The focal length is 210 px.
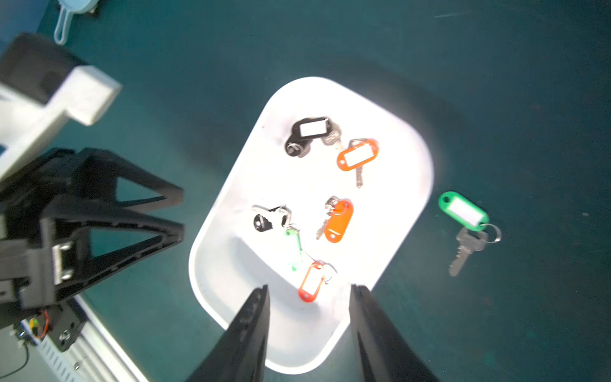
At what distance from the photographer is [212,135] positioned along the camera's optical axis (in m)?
0.30

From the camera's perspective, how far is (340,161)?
0.821 ft

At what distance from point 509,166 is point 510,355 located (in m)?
0.18

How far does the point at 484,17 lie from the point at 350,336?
1.172 ft

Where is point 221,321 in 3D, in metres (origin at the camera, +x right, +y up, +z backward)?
(-0.082, -0.126, -0.213)

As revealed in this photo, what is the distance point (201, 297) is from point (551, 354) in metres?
0.35

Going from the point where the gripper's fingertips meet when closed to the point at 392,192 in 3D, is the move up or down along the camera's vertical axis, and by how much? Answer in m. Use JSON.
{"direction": "up", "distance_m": 0.045}

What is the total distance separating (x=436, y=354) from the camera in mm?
230

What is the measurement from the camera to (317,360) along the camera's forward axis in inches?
7.63

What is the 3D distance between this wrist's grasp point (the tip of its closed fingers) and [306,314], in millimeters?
181

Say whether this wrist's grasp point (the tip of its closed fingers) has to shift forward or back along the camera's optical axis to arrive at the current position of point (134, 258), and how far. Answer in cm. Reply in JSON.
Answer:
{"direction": "forward", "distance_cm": 6.8}

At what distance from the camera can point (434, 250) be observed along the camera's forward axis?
0.761ft

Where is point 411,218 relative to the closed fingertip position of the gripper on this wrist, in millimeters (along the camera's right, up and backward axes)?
(88, 26, -82)

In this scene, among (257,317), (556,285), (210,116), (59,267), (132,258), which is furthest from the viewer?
(210,116)

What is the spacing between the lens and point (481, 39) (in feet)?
0.74

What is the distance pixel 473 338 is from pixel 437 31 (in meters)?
0.31

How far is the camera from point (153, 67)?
323mm

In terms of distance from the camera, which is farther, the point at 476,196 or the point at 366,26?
the point at 366,26

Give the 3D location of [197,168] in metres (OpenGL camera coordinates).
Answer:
(-0.150, 0.023, -0.303)

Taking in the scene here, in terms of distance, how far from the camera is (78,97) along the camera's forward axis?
13.0 cm

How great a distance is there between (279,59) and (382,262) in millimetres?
254

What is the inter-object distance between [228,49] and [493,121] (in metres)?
0.33

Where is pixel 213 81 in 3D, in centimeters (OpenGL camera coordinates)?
(-12.7, 13.7, -30.0)

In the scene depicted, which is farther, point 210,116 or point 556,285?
point 210,116

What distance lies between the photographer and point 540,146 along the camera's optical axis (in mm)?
212

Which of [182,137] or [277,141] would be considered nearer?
[277,141]

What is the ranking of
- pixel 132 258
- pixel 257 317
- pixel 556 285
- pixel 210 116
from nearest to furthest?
1. pixel 257 317
2. pixel 132 258
3. pixel 556 285
4. pixel 210 116
